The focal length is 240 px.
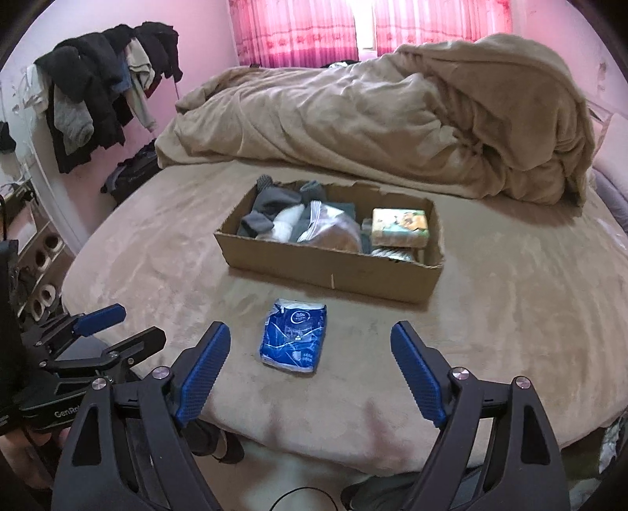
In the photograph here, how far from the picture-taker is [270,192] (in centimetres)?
32.3

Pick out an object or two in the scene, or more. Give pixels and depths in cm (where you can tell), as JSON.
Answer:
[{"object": "yellow-green packet", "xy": [400, 224], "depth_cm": 25.4}, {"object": "rack", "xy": [102, 86]}, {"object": "bunched tan duvet", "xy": [392, 117], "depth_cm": 36.8}, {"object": "open cardboard box", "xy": [329, 271], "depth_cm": 25.3}]

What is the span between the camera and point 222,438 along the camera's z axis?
0.452 m

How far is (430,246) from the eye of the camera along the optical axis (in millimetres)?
265

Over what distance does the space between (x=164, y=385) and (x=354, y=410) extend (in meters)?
0.190

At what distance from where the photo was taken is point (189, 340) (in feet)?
0.829

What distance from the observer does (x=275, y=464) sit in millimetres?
489

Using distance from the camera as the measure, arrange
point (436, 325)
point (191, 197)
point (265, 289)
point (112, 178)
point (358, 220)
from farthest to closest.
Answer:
point (112, 178) > point (191, 197) > point (358, 220) > point (265, 289) > point (436, 325)

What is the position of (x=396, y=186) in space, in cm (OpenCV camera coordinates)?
(16.8, -13.8, 43.7)

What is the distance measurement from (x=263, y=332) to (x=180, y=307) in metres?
0.125

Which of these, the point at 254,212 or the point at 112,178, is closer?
the point at 254,212

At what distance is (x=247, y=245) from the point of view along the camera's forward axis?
0.266 metres

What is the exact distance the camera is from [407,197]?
0.963ft

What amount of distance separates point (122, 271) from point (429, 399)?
46.6cm

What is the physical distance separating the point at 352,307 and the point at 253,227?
0.489ft

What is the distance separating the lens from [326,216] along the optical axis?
0.809 feet

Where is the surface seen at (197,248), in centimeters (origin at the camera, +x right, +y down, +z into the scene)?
(-17.9, -1.4, 35.3)
